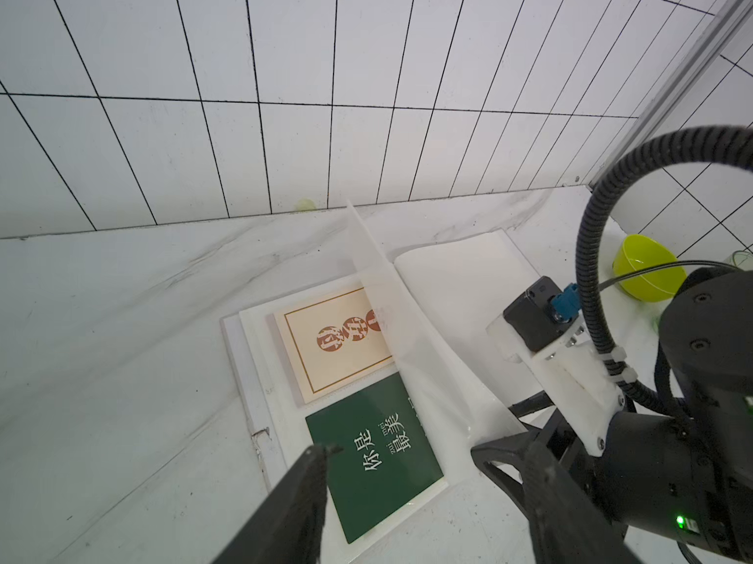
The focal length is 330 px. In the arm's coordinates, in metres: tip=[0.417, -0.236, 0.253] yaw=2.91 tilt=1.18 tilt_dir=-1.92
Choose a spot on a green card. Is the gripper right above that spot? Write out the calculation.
Green card: at (385, 469)
Spot straight below the gripper: (337, 526)
Gap right in the image ≈ 0.037 m
Gap up in the image ≈ 0.040 m
Image right, in the arm's axes = (cos(yaw), sin(yaw)) = (cos(2.91), sin(2.91)) = (-0.973, 0.230)
Image up, in the arm's axes = (-sin(yaw), cos(yaw)) = (-0.230, -0.973)
Move = gap right × image right + gap up × image up = 0.037 × (-0.973, 0.230) + 0.040 × (-0.230, -0.973) = (-0.045, -0.030) m
New position = tip + move = (0.417, -0.236) + (-0.045, -0.030) = (0.372, -0.266) m
Length of the move = √((-0.045)² + (-0.030)²) = 0.054 m
Lined up (within 0.02 m)? 0.054 ≥ 0.02, so no
